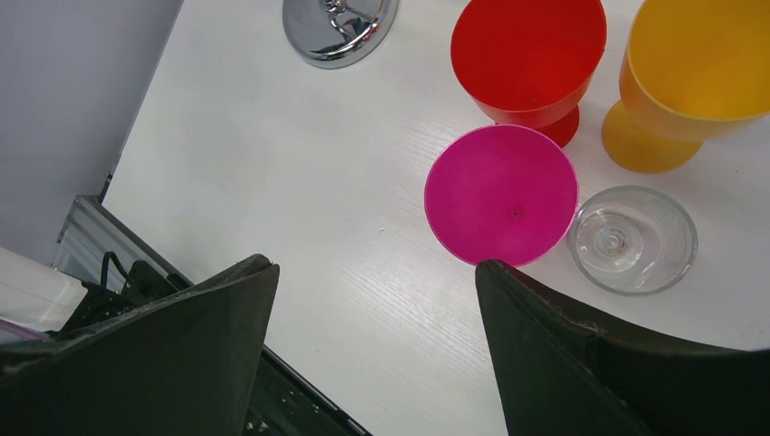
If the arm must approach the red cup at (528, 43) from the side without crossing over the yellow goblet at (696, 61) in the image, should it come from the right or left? Left
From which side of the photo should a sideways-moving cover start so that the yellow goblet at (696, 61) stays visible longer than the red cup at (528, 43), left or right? Left
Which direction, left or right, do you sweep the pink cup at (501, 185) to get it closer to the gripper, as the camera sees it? Left
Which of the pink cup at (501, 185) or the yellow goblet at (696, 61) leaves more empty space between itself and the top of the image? The pink cup
